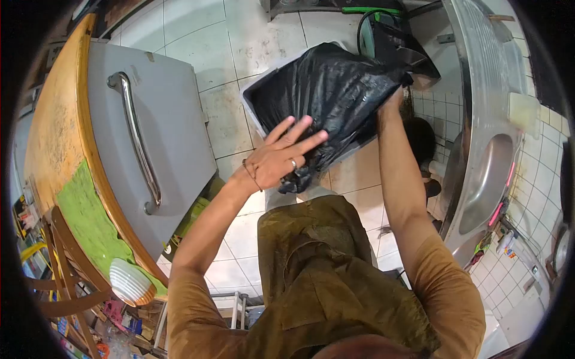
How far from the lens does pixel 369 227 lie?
1.29 m

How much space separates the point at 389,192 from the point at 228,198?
0.31 m

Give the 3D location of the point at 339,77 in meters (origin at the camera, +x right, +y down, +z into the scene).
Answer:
(0.089, -0.201, 0.302)

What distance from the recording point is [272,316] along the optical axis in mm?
227

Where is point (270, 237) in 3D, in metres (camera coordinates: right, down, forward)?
(-0.073, 0.173, 0.576)

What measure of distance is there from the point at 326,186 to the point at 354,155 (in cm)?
25.6

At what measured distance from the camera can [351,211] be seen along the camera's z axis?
64.6 centimetres

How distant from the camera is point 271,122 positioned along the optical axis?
1.368 feet

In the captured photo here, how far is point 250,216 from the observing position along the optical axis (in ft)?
3.86

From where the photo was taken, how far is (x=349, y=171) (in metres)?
1.08

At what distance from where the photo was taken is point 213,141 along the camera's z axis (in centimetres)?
94.8

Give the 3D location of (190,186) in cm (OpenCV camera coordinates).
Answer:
(-36.2, 1.0, 58.2)

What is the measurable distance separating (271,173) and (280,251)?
28.9cm

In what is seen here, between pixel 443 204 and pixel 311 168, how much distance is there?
1.457ft

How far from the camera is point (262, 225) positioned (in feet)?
2.06

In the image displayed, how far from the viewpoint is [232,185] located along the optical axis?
33.1 centimetres
